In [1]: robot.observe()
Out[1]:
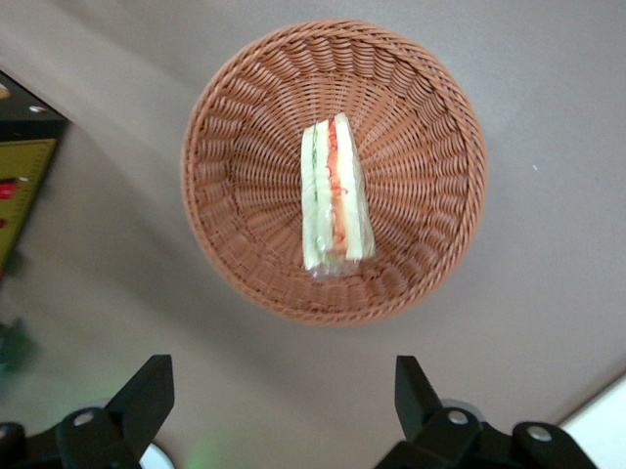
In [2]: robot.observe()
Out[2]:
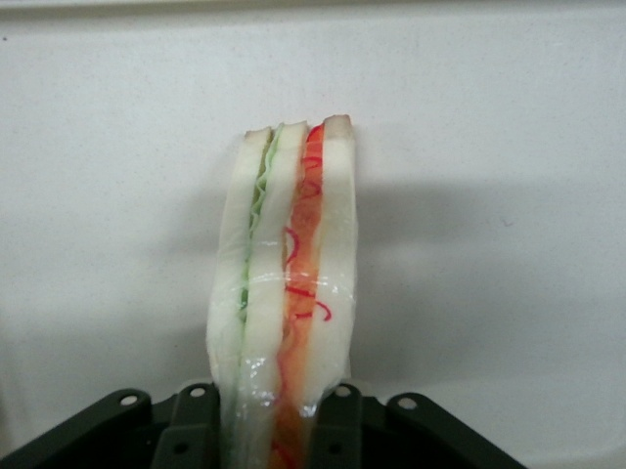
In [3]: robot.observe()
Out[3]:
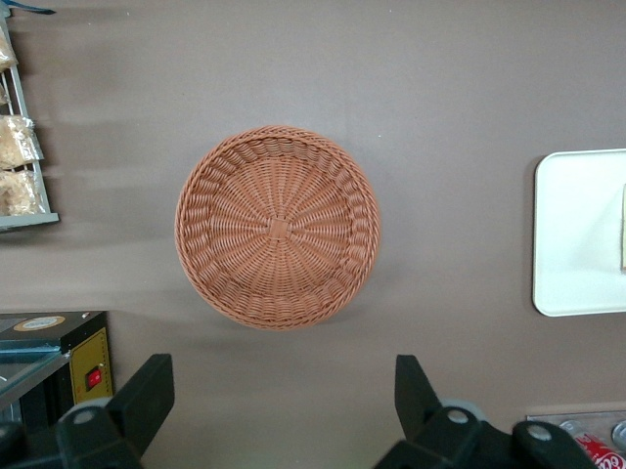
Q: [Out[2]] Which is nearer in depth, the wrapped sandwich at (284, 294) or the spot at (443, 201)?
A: wrapped sandwich at (284, 294)
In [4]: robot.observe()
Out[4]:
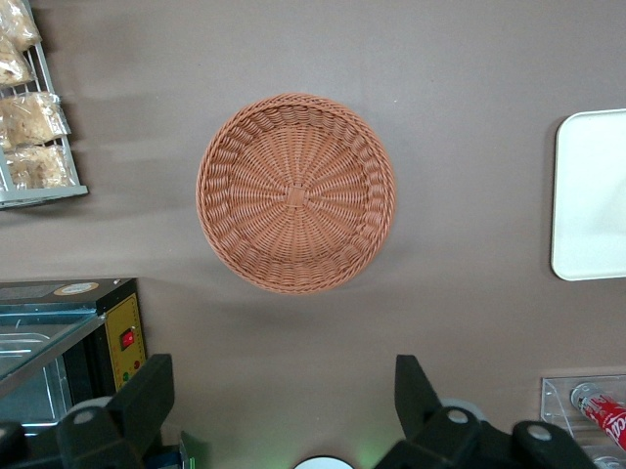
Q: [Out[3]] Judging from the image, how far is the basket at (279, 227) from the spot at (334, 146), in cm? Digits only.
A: 14.8
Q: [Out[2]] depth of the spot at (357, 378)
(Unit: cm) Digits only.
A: 20.8
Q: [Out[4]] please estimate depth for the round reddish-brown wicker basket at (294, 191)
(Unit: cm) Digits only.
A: 59.4
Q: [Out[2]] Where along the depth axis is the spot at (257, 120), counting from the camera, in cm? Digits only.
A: 17.2
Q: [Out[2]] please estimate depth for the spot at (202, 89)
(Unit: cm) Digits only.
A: 16.7
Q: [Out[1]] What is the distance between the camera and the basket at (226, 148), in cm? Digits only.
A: 40.3
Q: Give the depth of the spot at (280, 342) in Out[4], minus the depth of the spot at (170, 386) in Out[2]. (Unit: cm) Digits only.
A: 45.7
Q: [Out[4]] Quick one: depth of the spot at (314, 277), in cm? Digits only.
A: 59.6
